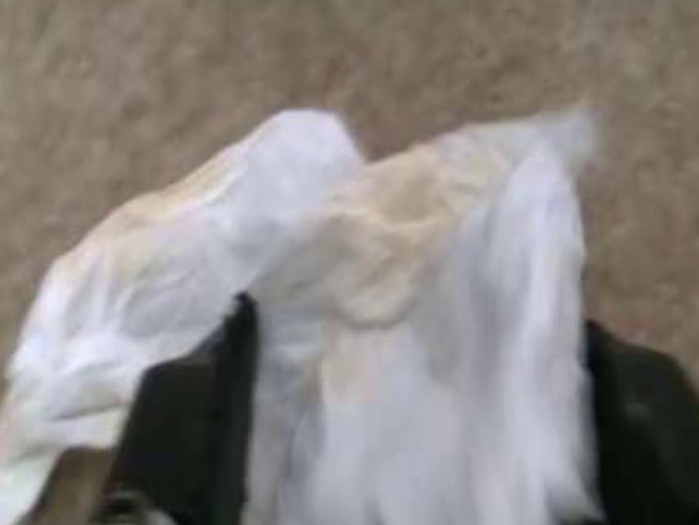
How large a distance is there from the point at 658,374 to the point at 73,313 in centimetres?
10.0

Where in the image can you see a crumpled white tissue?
(385, 428)

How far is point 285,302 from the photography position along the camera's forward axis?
5.27 inches

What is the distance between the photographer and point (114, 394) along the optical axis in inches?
5.19

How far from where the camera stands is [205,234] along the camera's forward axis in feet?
0.44

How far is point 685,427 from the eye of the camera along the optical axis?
0.10m

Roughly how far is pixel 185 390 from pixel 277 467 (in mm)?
25

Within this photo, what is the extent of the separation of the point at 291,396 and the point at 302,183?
28mm

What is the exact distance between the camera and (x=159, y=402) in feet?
0.34

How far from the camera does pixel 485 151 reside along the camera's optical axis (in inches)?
5.41

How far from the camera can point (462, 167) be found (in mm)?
136

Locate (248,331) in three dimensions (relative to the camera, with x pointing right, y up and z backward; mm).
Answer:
(-17, -9, -127)

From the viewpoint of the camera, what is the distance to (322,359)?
13.2cm

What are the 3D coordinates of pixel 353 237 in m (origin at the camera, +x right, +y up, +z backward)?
(0.001, 0.003, -0.132)
